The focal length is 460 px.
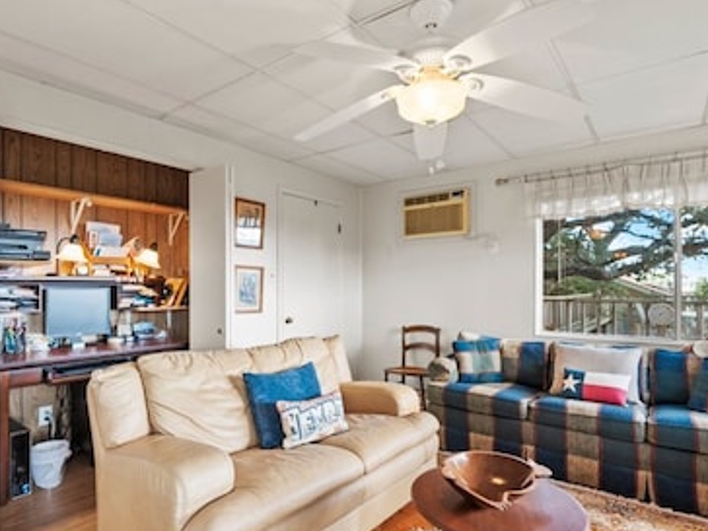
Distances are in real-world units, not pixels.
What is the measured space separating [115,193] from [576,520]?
3583 millimetres

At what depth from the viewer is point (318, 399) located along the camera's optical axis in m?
2.41

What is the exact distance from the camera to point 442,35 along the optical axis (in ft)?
7.37

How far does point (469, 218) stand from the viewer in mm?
4491

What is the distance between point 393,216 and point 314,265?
106cm

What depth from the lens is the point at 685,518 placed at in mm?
2653

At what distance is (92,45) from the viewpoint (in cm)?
223

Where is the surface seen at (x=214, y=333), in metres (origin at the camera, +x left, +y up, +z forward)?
(1.02, -0.50, 3.21)

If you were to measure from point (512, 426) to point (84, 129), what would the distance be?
135 inches

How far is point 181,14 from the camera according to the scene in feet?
6.57

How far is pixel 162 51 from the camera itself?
231cm

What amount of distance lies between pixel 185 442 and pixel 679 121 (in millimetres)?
3795

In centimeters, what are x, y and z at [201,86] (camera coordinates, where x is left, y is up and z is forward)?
(92, 105, 272)

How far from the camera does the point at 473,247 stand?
448 centimetres

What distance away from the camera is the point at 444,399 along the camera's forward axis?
11.7 feet

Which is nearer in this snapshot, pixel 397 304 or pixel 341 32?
pixel 341 32

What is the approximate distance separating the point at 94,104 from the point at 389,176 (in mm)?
2812

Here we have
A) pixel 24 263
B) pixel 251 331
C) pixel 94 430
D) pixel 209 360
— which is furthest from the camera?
pixel 251 331

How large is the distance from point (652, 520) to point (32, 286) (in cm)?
414

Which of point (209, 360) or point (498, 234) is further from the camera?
point (498, 234)

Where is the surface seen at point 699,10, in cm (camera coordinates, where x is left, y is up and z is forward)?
(-144, 107, 214)

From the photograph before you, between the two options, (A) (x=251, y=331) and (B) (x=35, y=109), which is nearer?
(B) (x=35, y=109)

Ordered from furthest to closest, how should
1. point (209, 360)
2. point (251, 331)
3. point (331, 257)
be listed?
1. point (331, 257)
2. point (251, 331)
3. point (209, 360)
